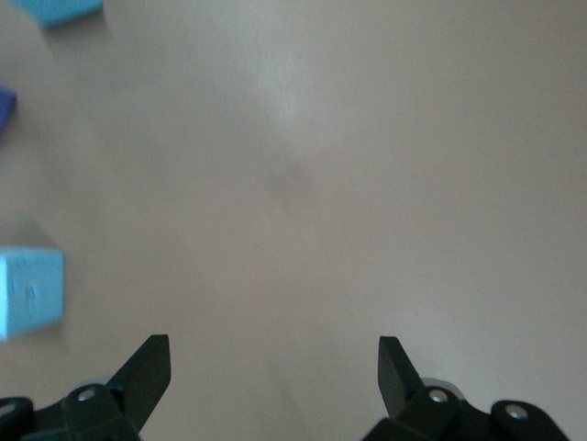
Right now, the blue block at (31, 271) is 25.4 cm from the gripper tips.
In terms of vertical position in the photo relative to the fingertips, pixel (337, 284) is further up.
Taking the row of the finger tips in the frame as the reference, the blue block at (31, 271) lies above it.
